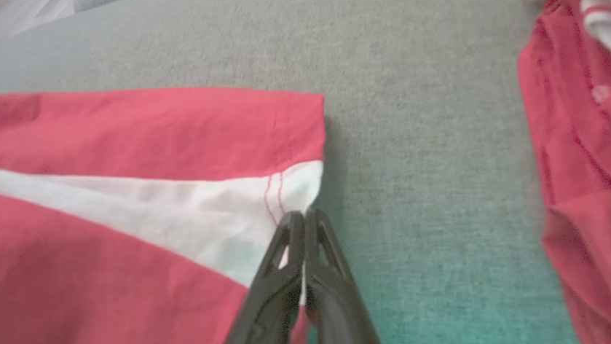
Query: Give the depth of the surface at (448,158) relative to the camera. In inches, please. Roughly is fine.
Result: 5 in
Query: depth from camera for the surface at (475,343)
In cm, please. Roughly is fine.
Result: 10 cm
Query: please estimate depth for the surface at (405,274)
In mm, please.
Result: 114 mm
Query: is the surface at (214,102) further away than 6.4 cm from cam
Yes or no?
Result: yes
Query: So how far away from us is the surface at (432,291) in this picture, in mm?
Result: 109 mm
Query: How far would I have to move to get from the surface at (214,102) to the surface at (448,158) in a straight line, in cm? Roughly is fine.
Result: 9 cm
